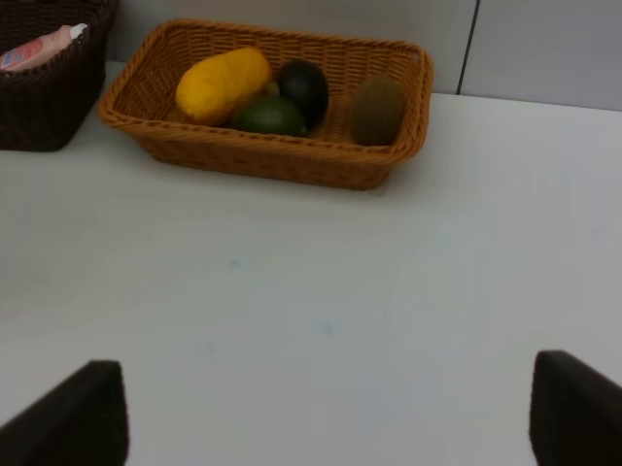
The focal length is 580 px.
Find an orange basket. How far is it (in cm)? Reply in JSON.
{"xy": [263, 160], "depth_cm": 53.4}
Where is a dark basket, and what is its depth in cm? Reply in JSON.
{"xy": [49, 106], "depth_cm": 54.6}
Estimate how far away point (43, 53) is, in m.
0.609
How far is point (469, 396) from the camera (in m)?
0.408
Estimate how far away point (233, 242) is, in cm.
50.7
